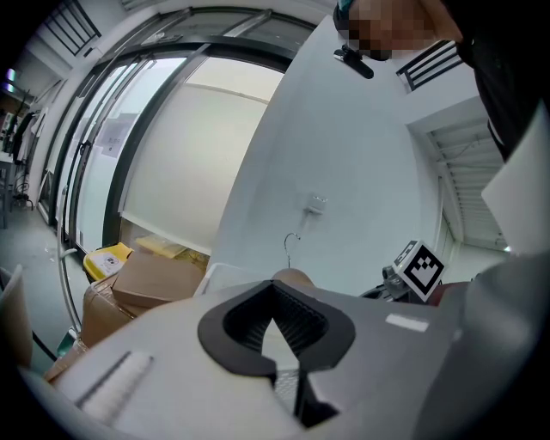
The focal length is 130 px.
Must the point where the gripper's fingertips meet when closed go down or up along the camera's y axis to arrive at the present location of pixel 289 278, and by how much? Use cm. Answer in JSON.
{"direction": "down", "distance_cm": 6.4}

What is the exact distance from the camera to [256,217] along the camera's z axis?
0.538 meters

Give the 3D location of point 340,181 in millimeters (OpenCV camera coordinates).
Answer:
(352, -194, 617)

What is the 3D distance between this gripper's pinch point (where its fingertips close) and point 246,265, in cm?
47.0

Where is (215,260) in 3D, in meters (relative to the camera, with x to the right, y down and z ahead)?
(-0.240, 0.174, 0.501)

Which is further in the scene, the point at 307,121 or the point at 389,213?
the point at 389,213

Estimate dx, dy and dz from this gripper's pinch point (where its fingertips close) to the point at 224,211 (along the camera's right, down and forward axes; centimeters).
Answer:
(-20.1, -8.2, 39.1)

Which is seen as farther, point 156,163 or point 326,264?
point 156,163

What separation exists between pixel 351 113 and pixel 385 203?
0.627 m

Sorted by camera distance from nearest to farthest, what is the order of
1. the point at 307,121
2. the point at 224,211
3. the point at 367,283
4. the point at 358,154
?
the point at 224,211
the point at 307,121
the point at 358,154
the point at 367,283

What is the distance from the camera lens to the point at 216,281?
1.077ft

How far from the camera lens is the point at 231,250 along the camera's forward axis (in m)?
0.519

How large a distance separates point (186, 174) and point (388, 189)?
142.8 cm

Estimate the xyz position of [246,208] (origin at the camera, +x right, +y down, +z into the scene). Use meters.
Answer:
(-0.109, -0.043, 0.522)

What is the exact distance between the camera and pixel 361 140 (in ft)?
2.079

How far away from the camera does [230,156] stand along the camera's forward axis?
2.782 feet

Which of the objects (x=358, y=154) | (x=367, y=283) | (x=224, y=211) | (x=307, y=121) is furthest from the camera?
(x=367, y=283)

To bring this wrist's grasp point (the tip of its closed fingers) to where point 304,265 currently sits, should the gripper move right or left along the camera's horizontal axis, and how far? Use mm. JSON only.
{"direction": "right", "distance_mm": 147}

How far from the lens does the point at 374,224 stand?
685 mm

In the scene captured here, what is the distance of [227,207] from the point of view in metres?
0.502

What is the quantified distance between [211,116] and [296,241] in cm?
109.0

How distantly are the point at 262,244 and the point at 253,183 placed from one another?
26.1 cm

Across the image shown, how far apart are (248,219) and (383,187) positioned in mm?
867

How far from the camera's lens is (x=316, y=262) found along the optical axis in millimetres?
616

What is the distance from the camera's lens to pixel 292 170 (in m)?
0.561

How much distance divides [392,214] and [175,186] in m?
1.564

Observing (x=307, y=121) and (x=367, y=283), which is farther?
(x=367, y=283)
